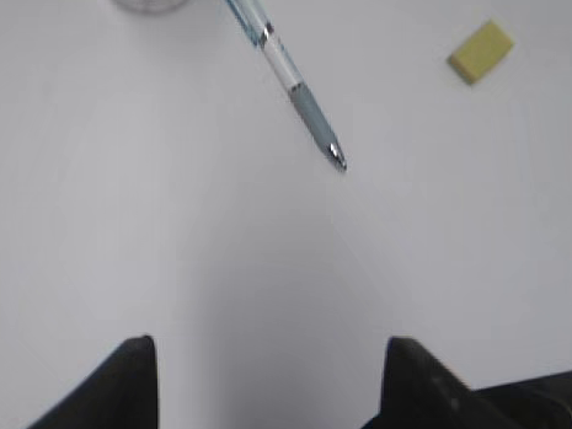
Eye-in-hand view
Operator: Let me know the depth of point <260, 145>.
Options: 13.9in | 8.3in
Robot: 13.9in
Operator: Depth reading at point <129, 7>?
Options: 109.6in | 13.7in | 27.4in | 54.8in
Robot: 13.7in
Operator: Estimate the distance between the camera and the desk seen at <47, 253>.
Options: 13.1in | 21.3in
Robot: 13.1in
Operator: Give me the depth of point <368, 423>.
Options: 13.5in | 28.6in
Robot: 13.5in
